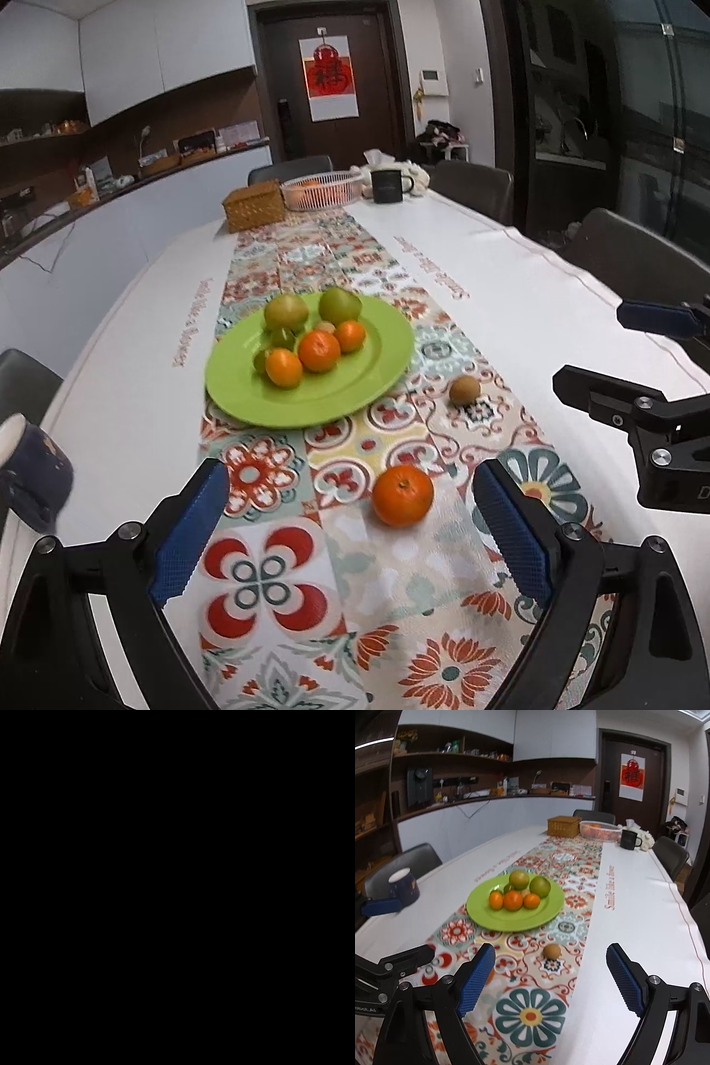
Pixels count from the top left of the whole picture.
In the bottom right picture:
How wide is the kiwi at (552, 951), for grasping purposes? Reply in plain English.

2.9cm or so.

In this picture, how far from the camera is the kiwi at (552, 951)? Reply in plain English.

Looks like 25.0cm.

